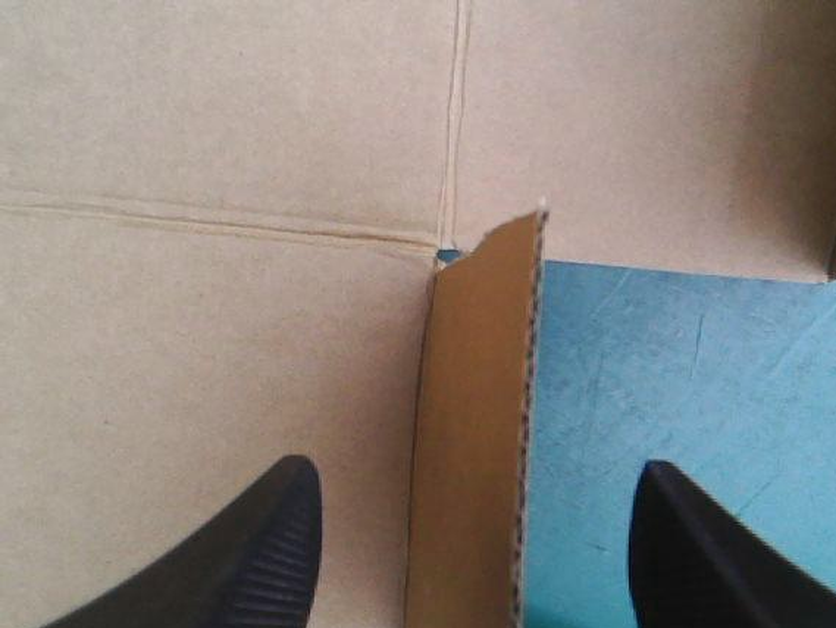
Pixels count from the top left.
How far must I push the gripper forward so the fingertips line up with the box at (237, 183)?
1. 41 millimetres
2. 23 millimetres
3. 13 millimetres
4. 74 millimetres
4
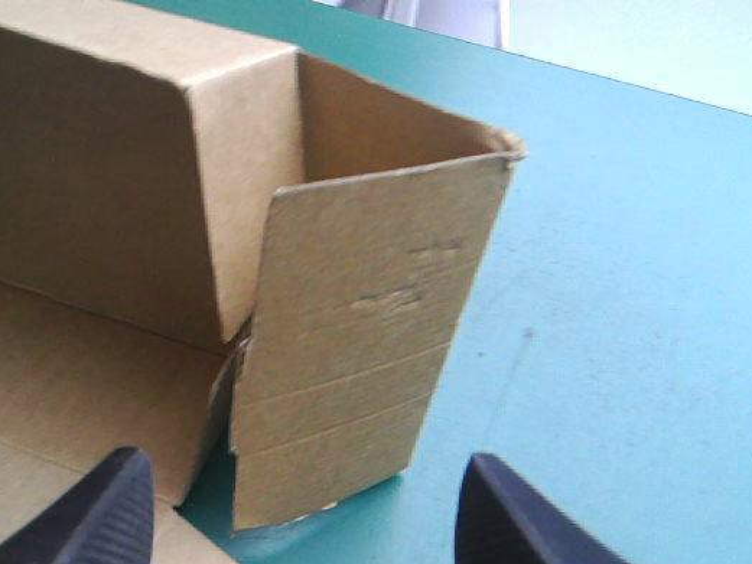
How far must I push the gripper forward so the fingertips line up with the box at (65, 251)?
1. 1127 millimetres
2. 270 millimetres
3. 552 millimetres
2
